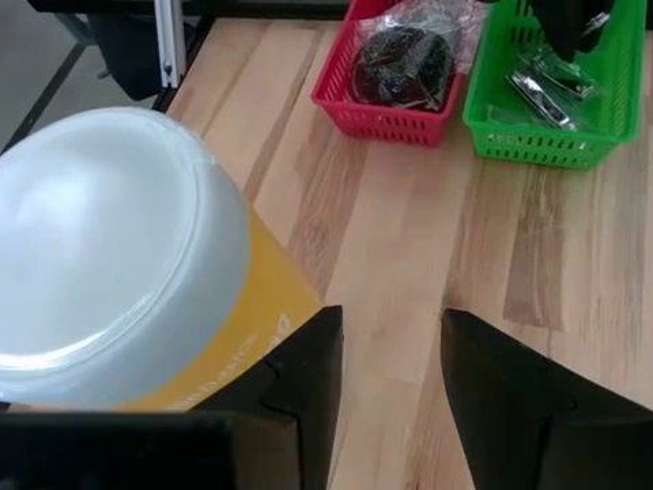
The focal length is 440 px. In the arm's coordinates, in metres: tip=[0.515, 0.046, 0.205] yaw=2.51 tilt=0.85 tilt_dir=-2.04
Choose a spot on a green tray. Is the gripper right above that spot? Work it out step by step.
Green tray: pixel (529, 143)
Spot straight below the gripper: (423, 417)
Error right in the image: about 0.094 m
Error up in the image: about 0.184 m
Image right, in the arm's axes = (cos(yaw), sin(yaw)) = (cos(2.51), sin(2.51)) = (-0.807, 0.590)
Image up, in the arm's axes = (-sin(yaw), cos(yaw)) = (-0.590, -0.807)
Move = error right * image right + error up * image up = 0.094 * (-0.807, 0.590) + 0.184 * (-0.590, -0.807) = (-0.184, -0.093) m
New position = tip + move = (0.515, 0.046) + (-0.184, -0.093) = (0.331, -0.047) m
Length of the move = sqrt((-0.184)^2 + (-0.093)^2) = 0.206 m
Lined up (within 0.02 m)? 0.206 >= 0.02, so no
